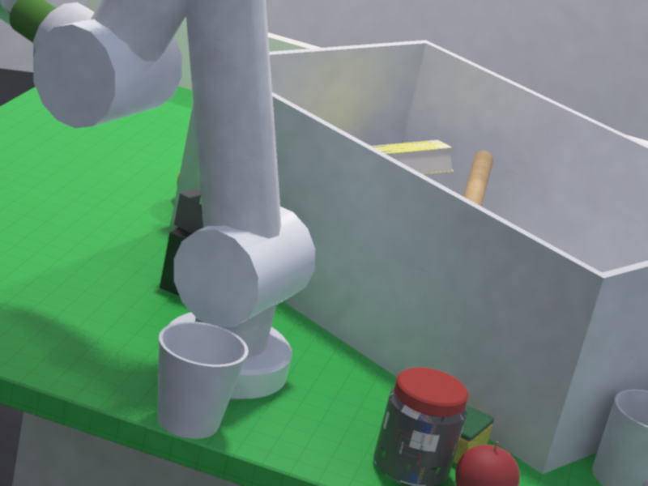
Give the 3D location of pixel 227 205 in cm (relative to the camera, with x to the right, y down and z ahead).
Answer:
(-9.4, -3.7, 150.0)

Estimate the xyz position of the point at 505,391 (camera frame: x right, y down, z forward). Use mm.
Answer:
(183, 150, 1559)

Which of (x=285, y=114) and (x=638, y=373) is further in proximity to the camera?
(x=285, y=114)

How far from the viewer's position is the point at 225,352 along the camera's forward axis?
58.66 inches

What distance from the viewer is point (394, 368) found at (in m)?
1.665

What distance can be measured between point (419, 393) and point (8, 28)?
12.042 feet

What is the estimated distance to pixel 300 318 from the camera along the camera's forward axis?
5.719 ft

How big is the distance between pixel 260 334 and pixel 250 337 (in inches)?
0.48

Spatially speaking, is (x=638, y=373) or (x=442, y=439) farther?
(x=638, y=373)

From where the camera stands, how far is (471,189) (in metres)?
1.908

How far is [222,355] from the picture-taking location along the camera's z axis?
149.2 cm

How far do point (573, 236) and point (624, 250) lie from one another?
0.253 ft

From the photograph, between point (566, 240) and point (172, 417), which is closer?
point (172, 417)

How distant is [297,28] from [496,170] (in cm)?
311.8

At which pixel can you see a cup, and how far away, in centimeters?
(194, 384), 142.7 centimeters

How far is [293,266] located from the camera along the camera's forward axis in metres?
1.538

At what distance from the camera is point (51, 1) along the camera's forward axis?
15.889ft

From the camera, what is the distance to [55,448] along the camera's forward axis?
2682 millimetres
